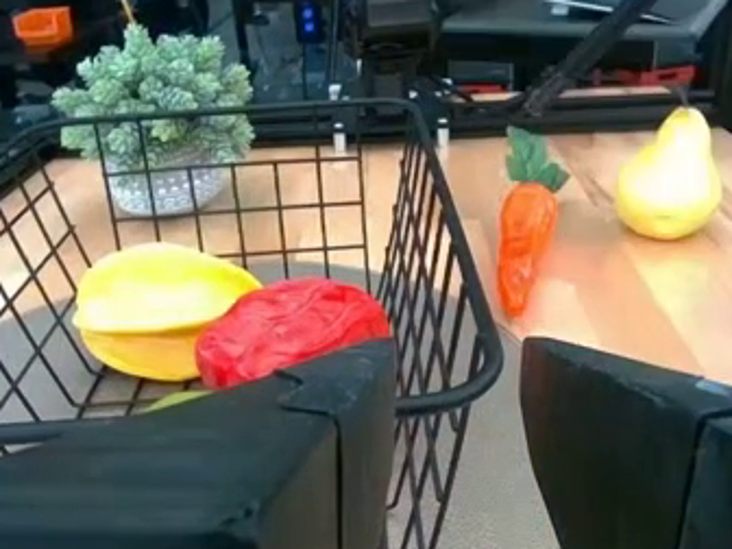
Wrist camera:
- Depth reading at pixel x=149, y=321? Roughly is fine.
- 37 cm
- From the camera's point of view, is the yellow fruit located at x=149, y=303 or pixel x=617, y=166 farther away?
- pixel x=617, y=166
- Verify: the red pepper located at x=288, y=327 has smaller depth from the camera than pixel x=168, y=44.
- yes
- Quick one: depth of pixel x=269, y=197? Roughly is fine.
- 63 cm
